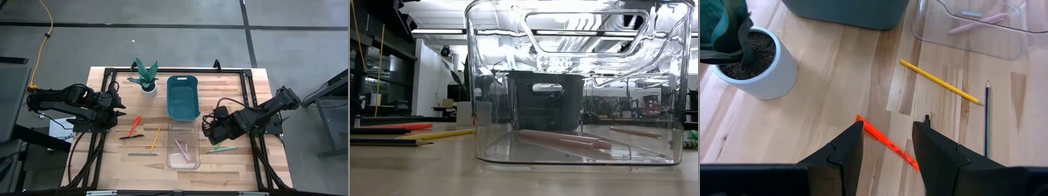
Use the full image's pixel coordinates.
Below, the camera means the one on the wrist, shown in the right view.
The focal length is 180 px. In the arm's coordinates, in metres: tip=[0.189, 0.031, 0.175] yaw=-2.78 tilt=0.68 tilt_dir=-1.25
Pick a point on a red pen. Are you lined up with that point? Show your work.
Red pen: pixel (887, 142)
Spot straight below the gripper: (878, 149)
Error right in the image ≈ 0.016 m
Error up in the image ≈ 0.010 m
Image right, in the arm's axes = (cos(yaw), sin(yaw)) = (cos(-2.78), sin(-2.78)) = (-0.935, -0.354)
Image up, in the arm's axes = (-sin(yaw), cos(yaw)) = (0.354, -0.935)
Move = error right × image right + error up × image up = 0.016 × (-0.935, -0.354) + 0.010 × (0.354, -0.935) = (-0.011, -0.015) m
Goal = tip + move = (0.189, 0.031) + (-0.011, -0.015) = (0.178, 0.016) m
Length of the move = √((-0.011)² + (-0.015)²) = 0.019 m
Lined up (within 0.02 m)? 0.019 < 0.02, so yes
